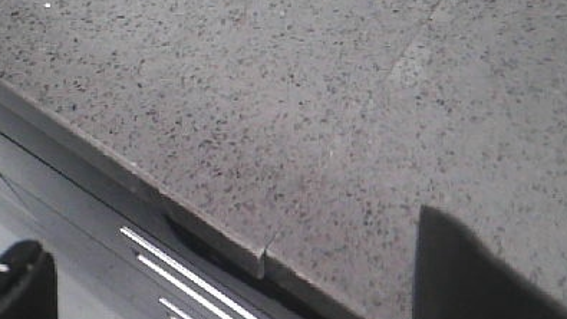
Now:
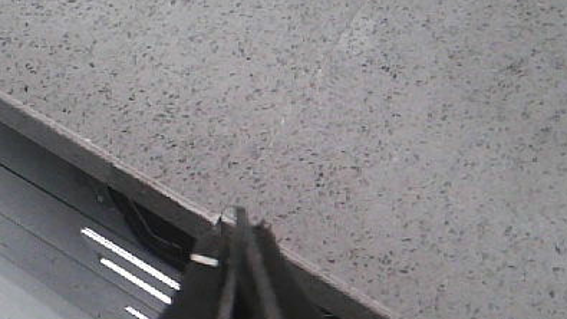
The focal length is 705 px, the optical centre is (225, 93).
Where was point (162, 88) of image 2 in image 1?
[210, 112]
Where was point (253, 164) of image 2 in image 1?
[299, 197]
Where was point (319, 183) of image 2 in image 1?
[367, 221]
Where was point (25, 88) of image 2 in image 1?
[73, 106]
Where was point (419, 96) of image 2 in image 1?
[475, 134]
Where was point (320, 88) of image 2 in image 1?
[371, 120]
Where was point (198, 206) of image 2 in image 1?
[243, 238]
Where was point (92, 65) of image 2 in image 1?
[140, 85]
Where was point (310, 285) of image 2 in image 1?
out of view
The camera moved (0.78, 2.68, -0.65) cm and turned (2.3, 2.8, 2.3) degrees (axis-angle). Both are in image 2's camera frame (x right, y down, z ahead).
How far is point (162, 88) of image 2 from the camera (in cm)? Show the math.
Same point in image 1: (210, 112)
Lens distortion: small
Corrected for the turn = (210, 112) rotated by (-2.3, -2.8, -2.3) degrees = (177, 142)
Shift in y = 142 - 88 = 54 px
Pixels from centre = 142 - 93 = 49 px
Depth = (focal length * move down - pixels from centre * move ahead) / shift = (705 * 2.68 - 49 * (-0.65)) / 54 = (1889.4 - (-31.85)) / 54 = 1921.25 / 54 = 35.6 cm
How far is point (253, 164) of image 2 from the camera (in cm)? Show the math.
Same point in image 1: (299, 197)
Lens distortion: small
Corrected for the turn = (299, 197) rotated by (-2.3, -2.8, -2.3) degrees = (269, 223)
Shift in y = 223 - 164 = 59 px
Pixels from centre = 223 - 93 = 130 px
Depth = (focal length * move down - pixels from centre * move ahead) / shift = (705 * 2.68 - 130 * (-0.65)) / 59 = (1889.4 - (-84.5)) / 59 = 1973.9 / 59 = 33.5 cm
